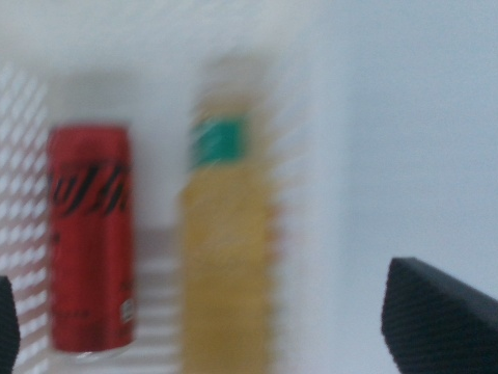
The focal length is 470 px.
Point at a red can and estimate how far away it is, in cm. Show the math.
Position in the image: (89, 145)
Endpoints: (88, 122), (93, 351)
Apparent span = sqrt((93 - 88)**2 + (351 - 122)**2) = 229 px
Physical span ~ 13.4 cm
Distance = focal length * physical span / apparent span = 470 * 13.4 / 229 = 27.5 cm
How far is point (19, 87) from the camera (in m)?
0.287
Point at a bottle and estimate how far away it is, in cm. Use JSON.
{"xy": [225, 196], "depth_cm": 27.8}
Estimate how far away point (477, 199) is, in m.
0.341
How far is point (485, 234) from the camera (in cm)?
34.1
